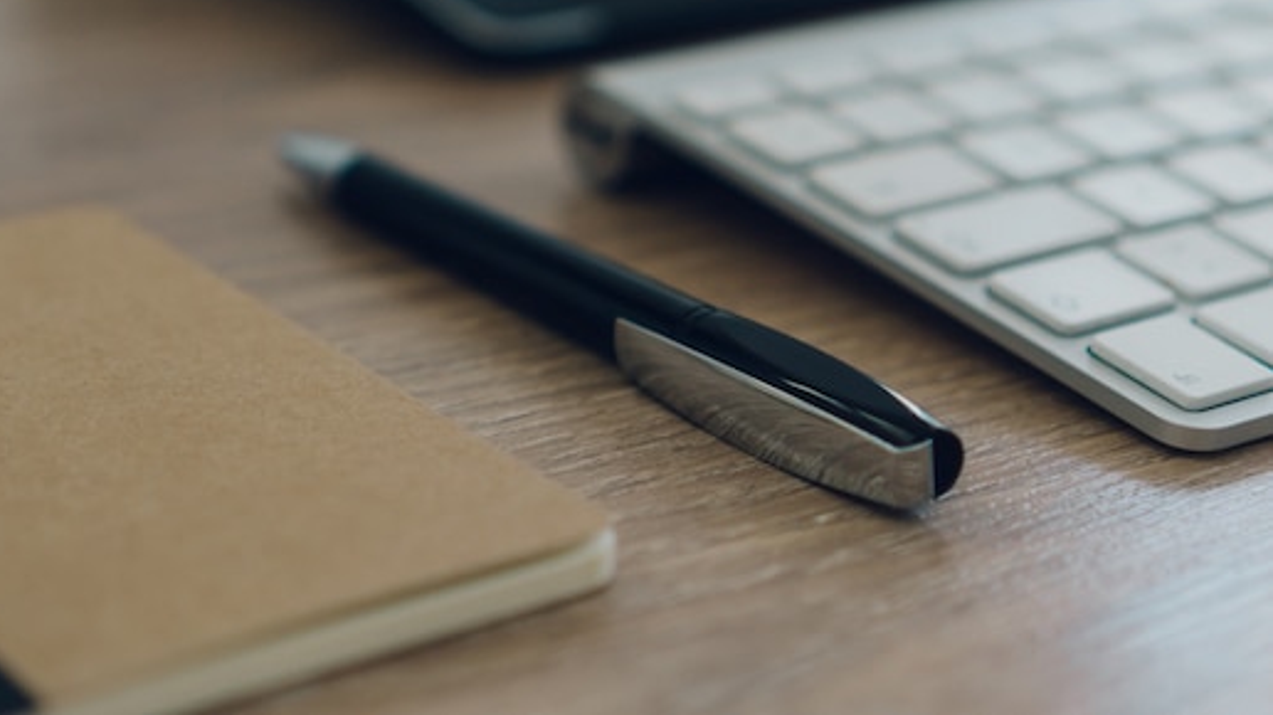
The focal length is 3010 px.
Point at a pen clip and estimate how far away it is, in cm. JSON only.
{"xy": [788, 425], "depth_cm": 35.3}
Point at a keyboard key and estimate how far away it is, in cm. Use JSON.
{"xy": [1005, 228], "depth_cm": 39.4}
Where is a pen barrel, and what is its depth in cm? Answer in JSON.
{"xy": [509, 260], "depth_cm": 39.2}
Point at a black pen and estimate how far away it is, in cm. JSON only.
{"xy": [657, 336], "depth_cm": 36.7}
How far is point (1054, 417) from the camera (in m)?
0.371
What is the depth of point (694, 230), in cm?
42.6
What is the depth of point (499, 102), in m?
0.474
